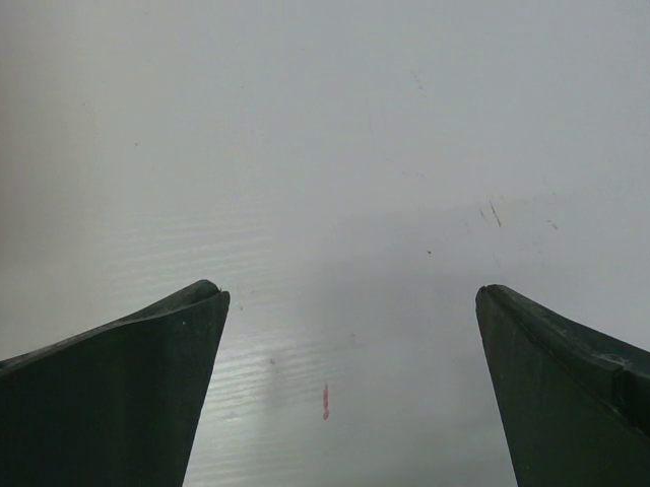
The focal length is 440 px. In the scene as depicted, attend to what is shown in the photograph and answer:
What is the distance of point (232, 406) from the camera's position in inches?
8.66

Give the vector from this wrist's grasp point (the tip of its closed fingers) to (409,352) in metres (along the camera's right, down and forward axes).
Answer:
(0.036, 0.040, 0.080)

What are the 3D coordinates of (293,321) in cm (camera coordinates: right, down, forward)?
(-1.7, 4.2, 23.7)

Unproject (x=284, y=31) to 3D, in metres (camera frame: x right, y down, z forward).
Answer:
(-0.029, -0.154, 0.320)

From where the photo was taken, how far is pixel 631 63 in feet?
1.00

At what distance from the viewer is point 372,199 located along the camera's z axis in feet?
0.87

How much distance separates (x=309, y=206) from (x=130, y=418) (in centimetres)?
18.4

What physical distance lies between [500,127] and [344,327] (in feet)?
0.56

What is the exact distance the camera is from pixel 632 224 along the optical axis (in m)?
0.25

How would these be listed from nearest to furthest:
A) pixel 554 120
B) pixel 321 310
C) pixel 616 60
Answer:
pixel 321 310 < pixel 554 120 < pixel 616 60

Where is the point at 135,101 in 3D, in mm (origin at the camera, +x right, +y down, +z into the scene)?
(-124, -93, 297)

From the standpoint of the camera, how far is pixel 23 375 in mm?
71

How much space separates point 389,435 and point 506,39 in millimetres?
288

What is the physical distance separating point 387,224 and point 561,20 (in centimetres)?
22.8

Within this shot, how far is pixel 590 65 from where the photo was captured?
305 mm

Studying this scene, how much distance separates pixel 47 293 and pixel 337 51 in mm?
238

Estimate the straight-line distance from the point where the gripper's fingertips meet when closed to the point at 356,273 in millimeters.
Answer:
98

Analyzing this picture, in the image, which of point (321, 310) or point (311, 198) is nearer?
point (321, 310)

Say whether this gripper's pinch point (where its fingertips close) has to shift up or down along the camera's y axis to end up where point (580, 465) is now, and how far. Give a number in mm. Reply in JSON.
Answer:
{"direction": "down", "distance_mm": 25}

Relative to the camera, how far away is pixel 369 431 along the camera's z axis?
0.21m

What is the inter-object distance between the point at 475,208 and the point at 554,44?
16.1 cm

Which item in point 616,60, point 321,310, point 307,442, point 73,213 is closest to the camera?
point 307,442

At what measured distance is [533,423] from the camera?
101 millimetres

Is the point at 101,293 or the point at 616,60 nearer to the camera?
the point at 101,293

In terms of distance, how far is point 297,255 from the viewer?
9.91 inches

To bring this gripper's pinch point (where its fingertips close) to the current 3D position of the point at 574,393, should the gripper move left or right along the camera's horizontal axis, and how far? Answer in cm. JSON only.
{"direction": "right", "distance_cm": 4.0}

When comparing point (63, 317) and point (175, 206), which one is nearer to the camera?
point (63, 317)
